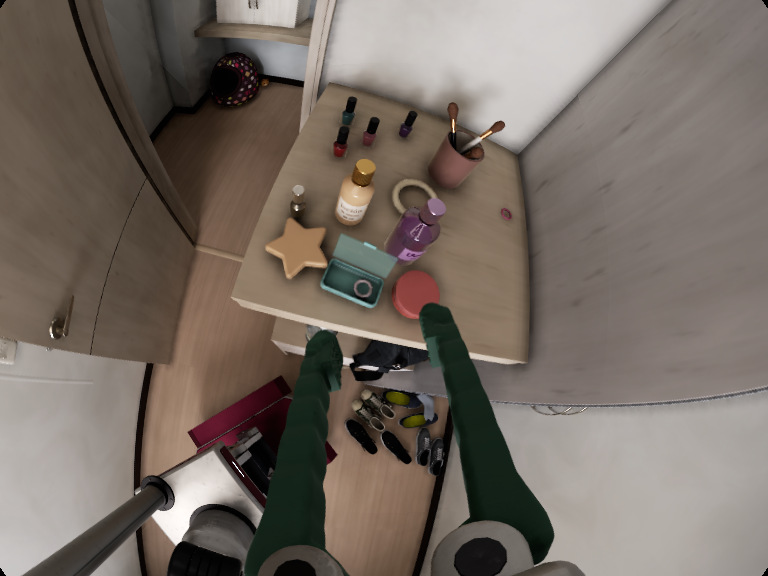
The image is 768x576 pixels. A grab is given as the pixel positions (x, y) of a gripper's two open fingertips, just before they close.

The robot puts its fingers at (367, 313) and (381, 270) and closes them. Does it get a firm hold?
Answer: No

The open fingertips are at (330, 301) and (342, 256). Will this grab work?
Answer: Yes

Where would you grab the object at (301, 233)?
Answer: [[314, 294], [330, 251]]

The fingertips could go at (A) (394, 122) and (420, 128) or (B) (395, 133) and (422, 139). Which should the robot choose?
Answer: A

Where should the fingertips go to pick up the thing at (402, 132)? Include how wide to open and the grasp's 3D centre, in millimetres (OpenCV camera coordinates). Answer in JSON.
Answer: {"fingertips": [[395, 123], [419, 127]], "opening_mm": 47, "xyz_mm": [43, -296, 464]}

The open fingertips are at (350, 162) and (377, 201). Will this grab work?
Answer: Yes

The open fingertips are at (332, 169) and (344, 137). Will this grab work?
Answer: No

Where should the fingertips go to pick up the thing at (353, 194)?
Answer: [[337, 166], [377, 201]]

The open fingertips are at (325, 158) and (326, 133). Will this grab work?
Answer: No

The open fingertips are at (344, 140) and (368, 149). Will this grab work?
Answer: No

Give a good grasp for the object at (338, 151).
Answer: [[329, 138], [352, 148]]

